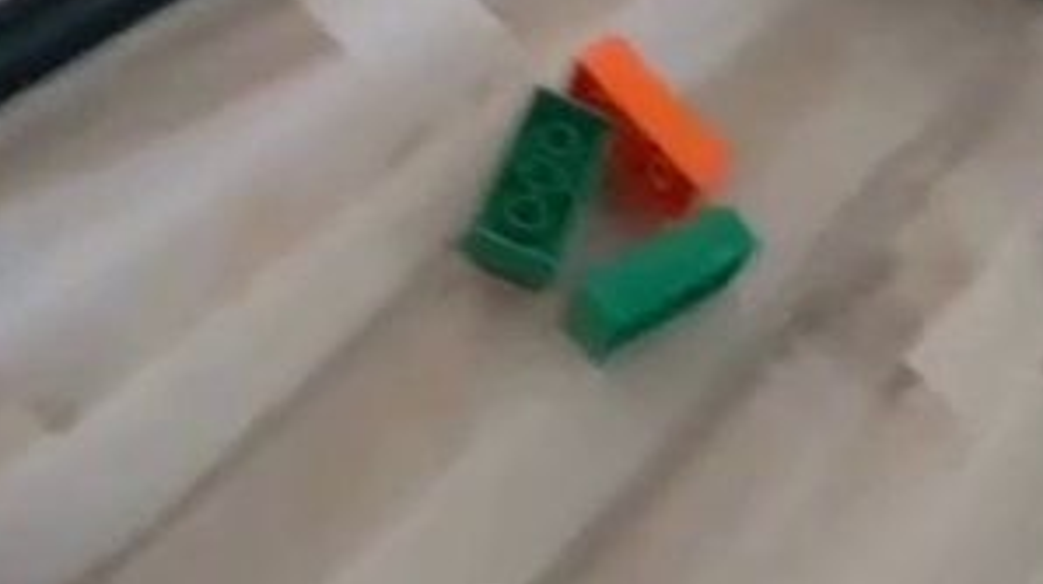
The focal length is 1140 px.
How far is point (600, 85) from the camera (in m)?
0.396
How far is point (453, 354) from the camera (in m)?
0.382
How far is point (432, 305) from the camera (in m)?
0.385
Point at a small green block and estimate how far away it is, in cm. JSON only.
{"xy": [554, 155], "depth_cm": 39.2}
